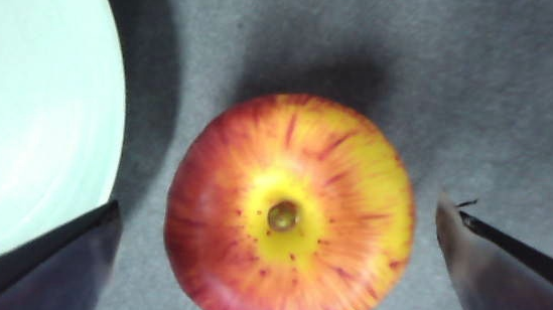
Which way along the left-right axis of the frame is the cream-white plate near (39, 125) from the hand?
Left.
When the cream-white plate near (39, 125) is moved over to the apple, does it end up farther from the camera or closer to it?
Closer.
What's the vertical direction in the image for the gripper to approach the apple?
Up.
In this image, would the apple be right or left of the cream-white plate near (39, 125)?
Right.
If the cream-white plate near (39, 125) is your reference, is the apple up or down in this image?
Down.
